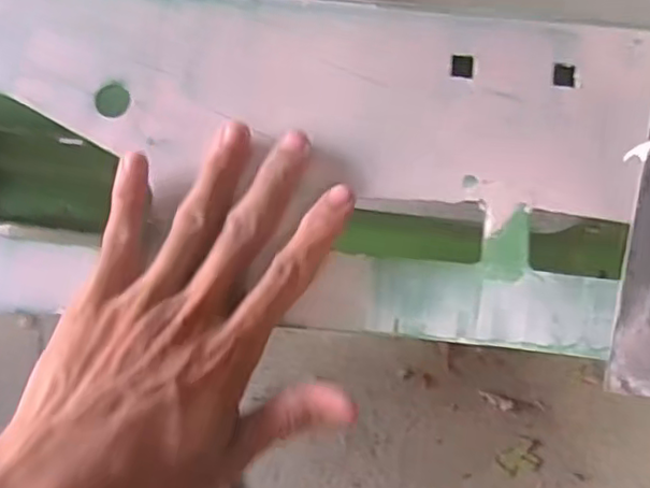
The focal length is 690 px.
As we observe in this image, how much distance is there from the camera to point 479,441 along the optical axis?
1.954 ft

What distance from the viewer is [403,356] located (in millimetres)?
610

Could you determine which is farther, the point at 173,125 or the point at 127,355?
the point at 173,125

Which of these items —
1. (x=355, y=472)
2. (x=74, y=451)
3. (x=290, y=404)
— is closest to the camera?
(x=74, y=451)

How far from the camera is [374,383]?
60.1 cm

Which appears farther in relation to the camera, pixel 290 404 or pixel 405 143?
pixel 405 143

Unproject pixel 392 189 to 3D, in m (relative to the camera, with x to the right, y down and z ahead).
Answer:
(0.033, -0.027, 0.343)

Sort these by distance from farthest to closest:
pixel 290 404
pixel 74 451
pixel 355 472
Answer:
pixel 355 472, pixel 290 404, pixel 74 451

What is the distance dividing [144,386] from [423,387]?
1.204 feet

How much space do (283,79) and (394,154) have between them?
0.066m

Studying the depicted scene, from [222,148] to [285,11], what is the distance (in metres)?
0.081

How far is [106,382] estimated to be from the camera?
0.277 m

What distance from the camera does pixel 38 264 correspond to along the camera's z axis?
1.096 ft

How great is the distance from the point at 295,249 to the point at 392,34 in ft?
0.400

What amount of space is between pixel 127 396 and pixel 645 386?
204 millimetres

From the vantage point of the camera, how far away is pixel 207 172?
1.040 feet

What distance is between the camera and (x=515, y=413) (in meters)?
0.601

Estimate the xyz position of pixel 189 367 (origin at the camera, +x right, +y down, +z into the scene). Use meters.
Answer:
(-0.057, 0.051, 0.288)

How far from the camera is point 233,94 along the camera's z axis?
0.337 m

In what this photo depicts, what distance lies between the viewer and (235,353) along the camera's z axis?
11.70 inches

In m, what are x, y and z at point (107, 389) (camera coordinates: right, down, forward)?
(-0.087, 0.058, 0.276)

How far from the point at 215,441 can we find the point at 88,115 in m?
0.170

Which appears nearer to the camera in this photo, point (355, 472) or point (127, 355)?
point (127, 355)
